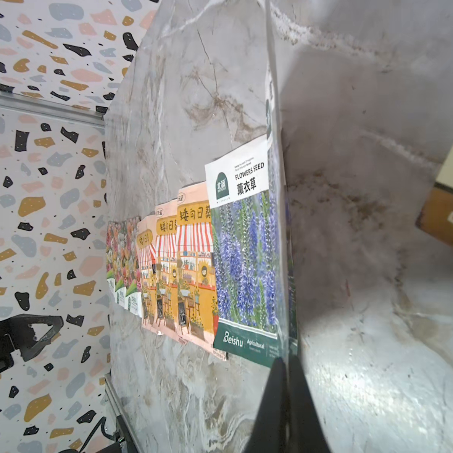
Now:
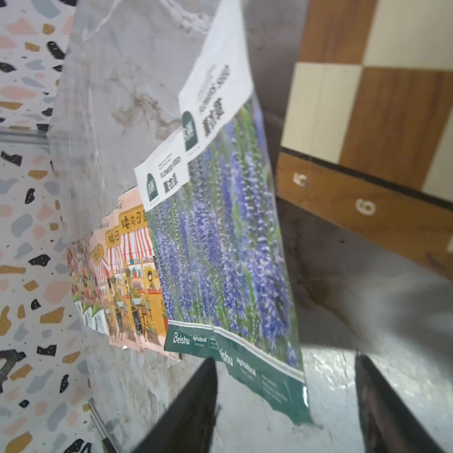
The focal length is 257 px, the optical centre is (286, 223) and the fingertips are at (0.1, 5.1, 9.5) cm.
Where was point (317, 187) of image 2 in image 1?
out of view
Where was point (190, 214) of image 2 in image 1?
[267, 221]
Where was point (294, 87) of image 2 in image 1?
out of view
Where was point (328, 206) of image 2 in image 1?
out of view
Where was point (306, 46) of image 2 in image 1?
out of view
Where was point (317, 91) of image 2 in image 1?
out of view
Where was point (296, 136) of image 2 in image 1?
out of view
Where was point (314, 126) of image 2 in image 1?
out of view
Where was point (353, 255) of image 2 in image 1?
out of view
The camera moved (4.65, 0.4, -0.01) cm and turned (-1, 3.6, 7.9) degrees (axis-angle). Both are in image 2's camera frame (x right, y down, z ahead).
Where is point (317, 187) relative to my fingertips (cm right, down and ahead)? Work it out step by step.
Same point in image 1: out of view, so can't triangulate
Depth by eye ≈ 8.5 cm
Right of the camera = (x - centre x) · depth / focal length = (317 - 286) · 8.5 / 257 = 1.0 cm
Down from the camera = (y - centre y) · depth / focal length = (187 - 223) · 8.5 / 257 = -1.2 cm
Offset = (right, down, depth) - fingertips = (1.0, -1.2, 8.5) - (0.1, 5.1, 9.5) = (0.9, -6.3, -1.0) cm
Between the fingers? no
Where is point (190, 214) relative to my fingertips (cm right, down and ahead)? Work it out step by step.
Same point in image 1: (267, 221)
Lens distortion: small
Without the rotation = (267, 221) rotated by (1, -3.6, -7.9) degrees = (250, 220)
Disparity in x = 250 - 190 = 60 px
Pixels from centre = 250 - 286 = -36 px
Depth = (focal length · move right - pixels from centre · move ahead) / disparity = (257 · 4.65 - (-36) · (-0.01)) / 60 = (1195.05 - 0.36) / 60 = 1194.69 / 60 = 19.9 cm
Right of the camera = (x - centre x) · depth / focal length = (190 - 286) · 19.9 / 257 = -7.4 cm
Down from the camera = (y - centre y) · depth / focal length = (214 - 223) · 19.9 / 257 = -0.7 cm
Offset = (right, down, depth) - fingertips = (-7.4, -0.7, 19.9) - (0.1, 5.1, 9.5) = (-7.5, -5.8, 10.4) cm
Between the fingers? no
